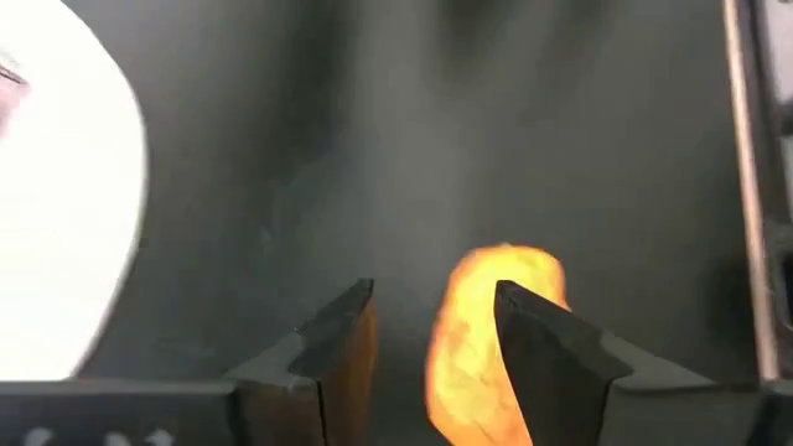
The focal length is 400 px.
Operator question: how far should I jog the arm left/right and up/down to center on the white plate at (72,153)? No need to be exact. Left 20 cm and up 2 cm.
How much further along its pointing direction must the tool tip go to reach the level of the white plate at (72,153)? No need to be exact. ~13 cm.
